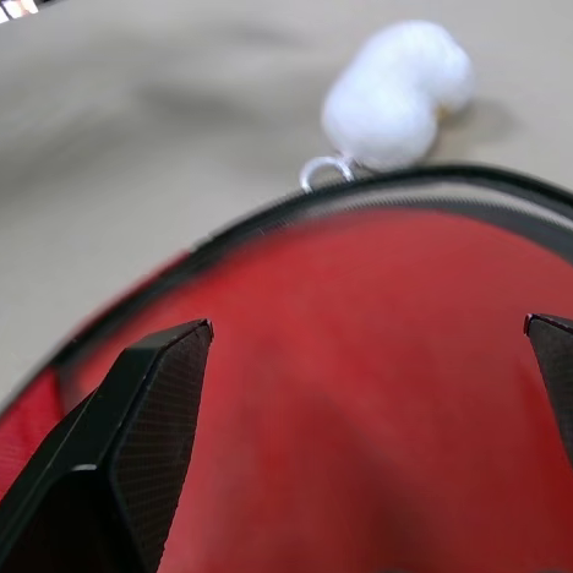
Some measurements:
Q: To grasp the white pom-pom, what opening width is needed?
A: 2 inches
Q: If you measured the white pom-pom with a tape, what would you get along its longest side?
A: 3 inches
